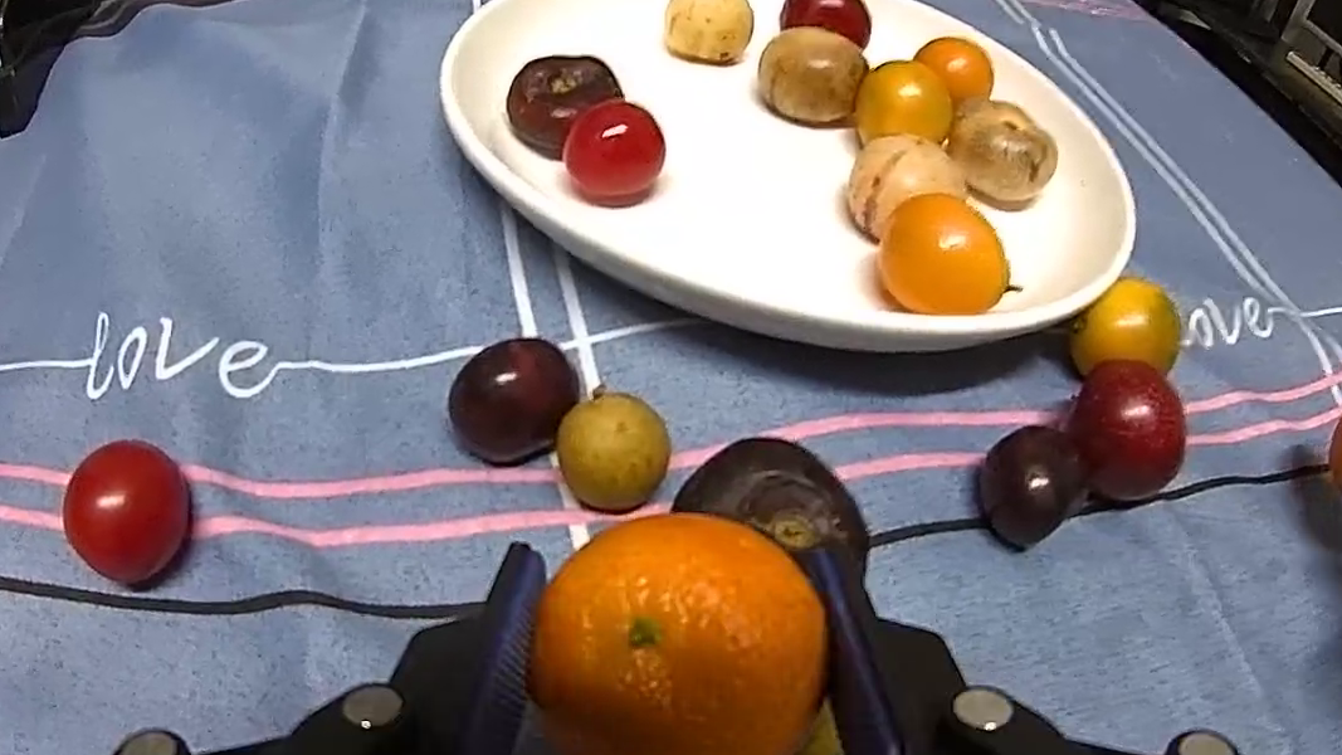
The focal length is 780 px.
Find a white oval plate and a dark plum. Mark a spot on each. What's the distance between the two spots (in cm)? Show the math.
White oval plate: pixel (748, 288), depth ~ 17.9 cm
Dark plum: pixel (513, 398), depth ~ 17.1 cm
Difference in the image plane ~ 5.9 cm
Depth difference = 17.9 - 17.1 = 0.8 cm
Straight-line distance = sqrt(difference in the image plane**2 + depth difference**2) = sqrt(5.9**2 + 0.8**2) = 6.0 cm
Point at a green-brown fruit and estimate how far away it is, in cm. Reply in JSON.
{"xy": [613, 448], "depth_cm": 16.5}
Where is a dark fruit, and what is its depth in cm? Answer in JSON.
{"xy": [776, 496], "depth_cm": 16.0}
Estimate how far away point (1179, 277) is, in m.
0.27
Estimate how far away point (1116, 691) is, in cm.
15.7
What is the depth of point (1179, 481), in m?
0.20
